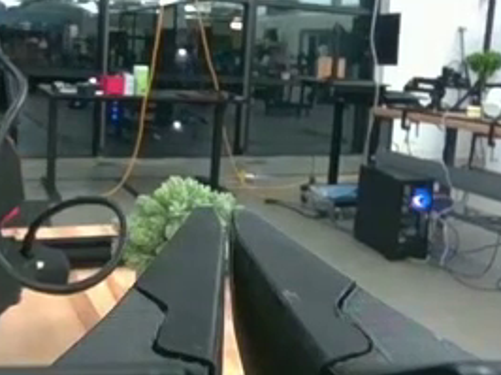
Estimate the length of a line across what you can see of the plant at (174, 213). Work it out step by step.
Real size: about 10.0 cm
Edge pixels: (129, 239), (216, 190)
Size in pixels = sqrt((216 - 129)^2 + (239 - 190)^2) = 100 px
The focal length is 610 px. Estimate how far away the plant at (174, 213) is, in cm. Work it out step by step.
Distance from the camera = focal length * real size / size in pixels = 610 * 10.0 / 100 = 61.0 cm
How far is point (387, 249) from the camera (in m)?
3.428
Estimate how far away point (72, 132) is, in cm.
499.0
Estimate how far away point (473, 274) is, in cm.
329.1
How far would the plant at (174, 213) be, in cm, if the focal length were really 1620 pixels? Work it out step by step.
Distance from the camera = focal length * real size / size in pixels = 1620 * 10.0 / 100 = 162.0 cm
